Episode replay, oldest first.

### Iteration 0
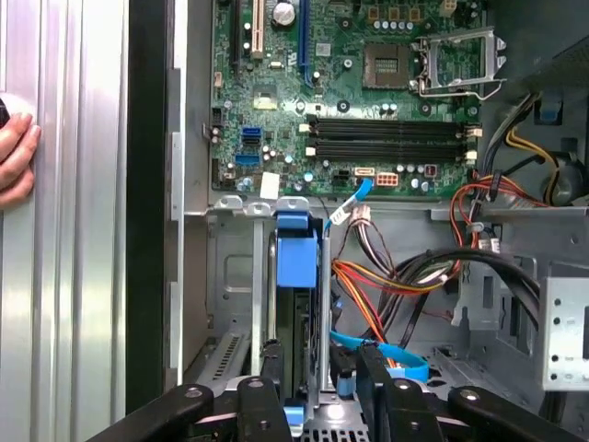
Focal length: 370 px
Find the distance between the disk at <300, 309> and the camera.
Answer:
19.9 cm

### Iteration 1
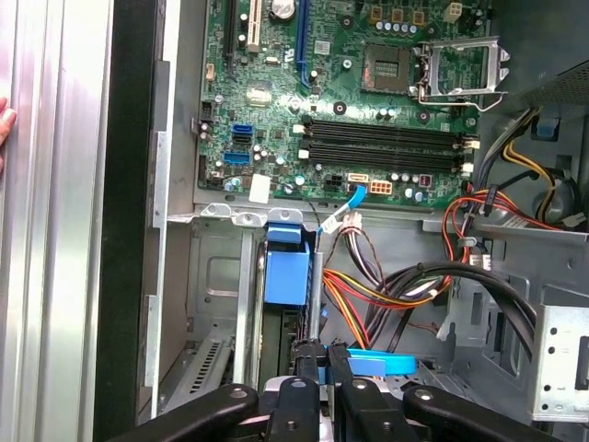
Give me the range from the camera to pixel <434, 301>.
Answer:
34.1 cm
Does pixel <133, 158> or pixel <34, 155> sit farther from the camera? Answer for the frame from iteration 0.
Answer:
pixel <34, 155>
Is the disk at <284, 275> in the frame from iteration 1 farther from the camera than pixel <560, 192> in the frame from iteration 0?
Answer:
no

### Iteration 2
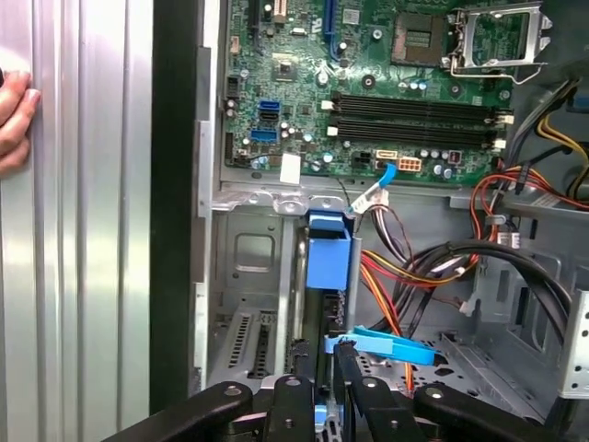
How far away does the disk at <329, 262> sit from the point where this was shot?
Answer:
18.9 cm
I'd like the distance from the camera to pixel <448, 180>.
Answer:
32.6 cm
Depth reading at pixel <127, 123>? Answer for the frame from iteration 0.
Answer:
17.5 cm
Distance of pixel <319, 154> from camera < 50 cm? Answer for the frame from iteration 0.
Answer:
yes
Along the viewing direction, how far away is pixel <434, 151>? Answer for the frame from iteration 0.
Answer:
32.7 cm
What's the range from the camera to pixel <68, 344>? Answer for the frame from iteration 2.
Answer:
35.9 cm
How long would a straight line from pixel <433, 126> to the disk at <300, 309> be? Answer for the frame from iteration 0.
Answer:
22.2 cm
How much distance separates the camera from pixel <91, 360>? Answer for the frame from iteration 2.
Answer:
36.2 cm
